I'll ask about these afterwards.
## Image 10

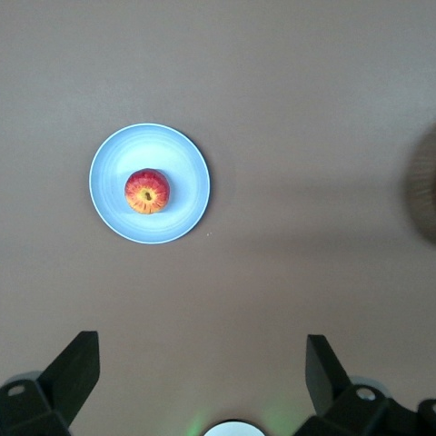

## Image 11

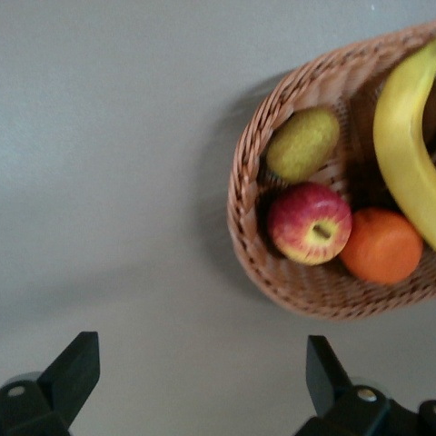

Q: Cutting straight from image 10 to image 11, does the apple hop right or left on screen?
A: Right
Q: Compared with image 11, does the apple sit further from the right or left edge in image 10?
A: Right
